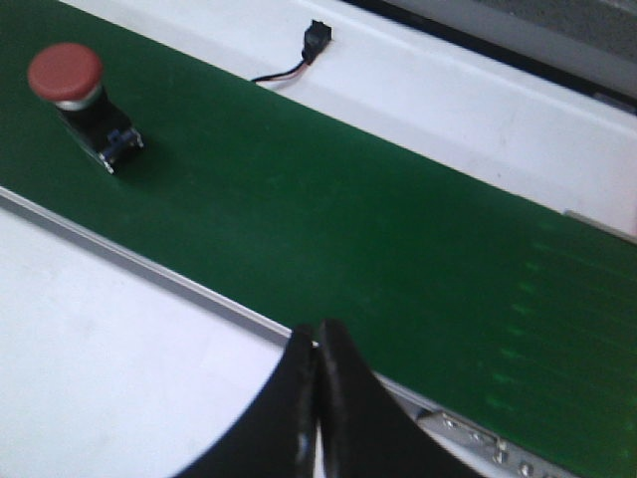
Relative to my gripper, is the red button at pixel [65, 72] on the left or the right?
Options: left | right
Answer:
left
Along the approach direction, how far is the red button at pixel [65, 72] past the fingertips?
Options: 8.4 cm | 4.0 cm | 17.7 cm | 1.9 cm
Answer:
17.7 cm
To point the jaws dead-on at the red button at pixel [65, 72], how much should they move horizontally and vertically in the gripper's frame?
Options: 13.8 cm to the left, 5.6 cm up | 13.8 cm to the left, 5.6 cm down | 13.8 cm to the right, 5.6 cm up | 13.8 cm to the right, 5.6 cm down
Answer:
13.8 cm to the left, 5.6 cm up
